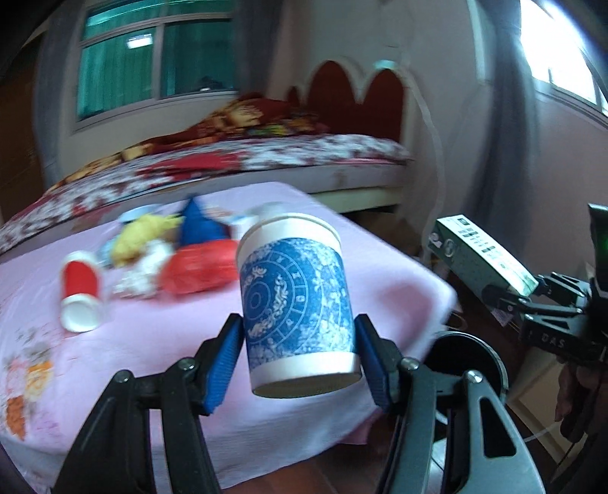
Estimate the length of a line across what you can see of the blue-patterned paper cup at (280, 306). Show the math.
Actual size ≈ 5.0 cm
Edge pixels: (242, 311), (349, 298)
Apparent size = √((349 − 242)² + (311 − 298)²) = 108 px
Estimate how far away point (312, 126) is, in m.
1.368
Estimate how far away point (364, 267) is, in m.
0.295
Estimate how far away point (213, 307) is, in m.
0.235
